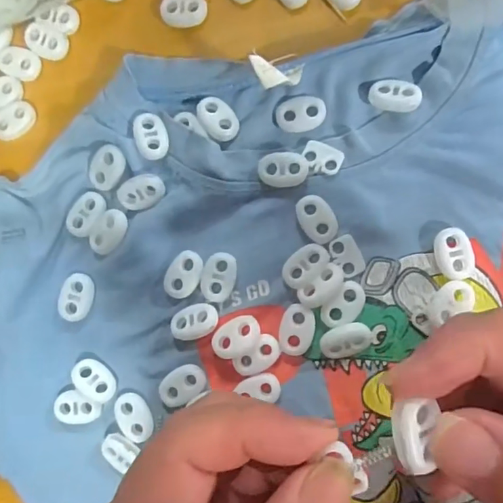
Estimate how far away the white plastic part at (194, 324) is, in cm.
21.9
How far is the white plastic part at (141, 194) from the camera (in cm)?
22.3
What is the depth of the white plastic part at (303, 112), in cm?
22.0
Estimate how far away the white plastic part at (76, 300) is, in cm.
22.7
